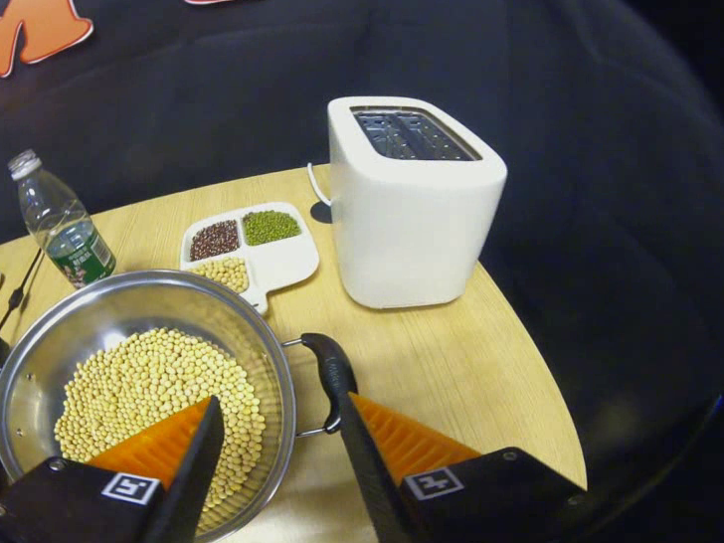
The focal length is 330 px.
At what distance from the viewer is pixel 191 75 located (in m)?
0.38

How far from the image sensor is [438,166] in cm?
19.9

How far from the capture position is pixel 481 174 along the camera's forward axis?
0.20 metres

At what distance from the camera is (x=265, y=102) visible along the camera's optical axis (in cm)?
47.6

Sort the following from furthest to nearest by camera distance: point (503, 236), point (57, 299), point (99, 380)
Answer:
point (503, 236), point (57, 299), point (99, 380)

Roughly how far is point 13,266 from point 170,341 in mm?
434

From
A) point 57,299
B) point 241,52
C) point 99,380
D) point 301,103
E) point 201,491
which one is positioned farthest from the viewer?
point 301,103

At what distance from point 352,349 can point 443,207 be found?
0.504ft

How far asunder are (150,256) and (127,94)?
34.3cm

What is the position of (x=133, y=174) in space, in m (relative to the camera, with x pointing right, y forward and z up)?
(-0.428, 0.469, 0.217)

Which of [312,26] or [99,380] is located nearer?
[99,380]

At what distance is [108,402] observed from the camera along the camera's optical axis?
200 mm

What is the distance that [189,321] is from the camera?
10.11 inches

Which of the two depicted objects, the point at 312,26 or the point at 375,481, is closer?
the point at 375,481

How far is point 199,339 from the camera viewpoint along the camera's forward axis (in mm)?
266

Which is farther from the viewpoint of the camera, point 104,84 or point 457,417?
point 104,84

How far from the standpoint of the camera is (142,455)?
0.232 feet

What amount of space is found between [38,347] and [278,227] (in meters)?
0.32

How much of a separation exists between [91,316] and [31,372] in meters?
0.10

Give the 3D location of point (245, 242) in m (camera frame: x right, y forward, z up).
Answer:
(-0.137, 0.356, 0.040)

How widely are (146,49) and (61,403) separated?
59.1 cm

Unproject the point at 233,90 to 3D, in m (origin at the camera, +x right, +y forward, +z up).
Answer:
(-0.199, 0.432, 0.359)

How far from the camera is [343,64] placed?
464 millimetres
